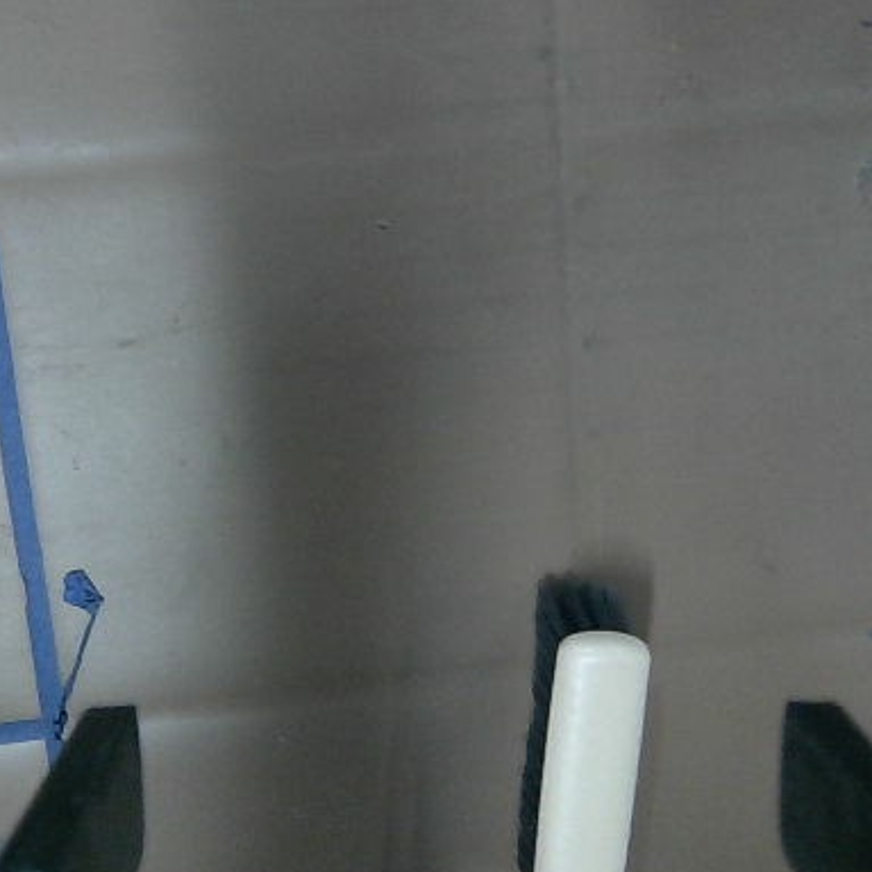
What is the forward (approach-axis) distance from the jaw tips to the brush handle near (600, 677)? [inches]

9.9 in in the pointing direction.

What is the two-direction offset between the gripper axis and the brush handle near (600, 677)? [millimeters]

Move the gripper 71 mm right and 104 mm down.

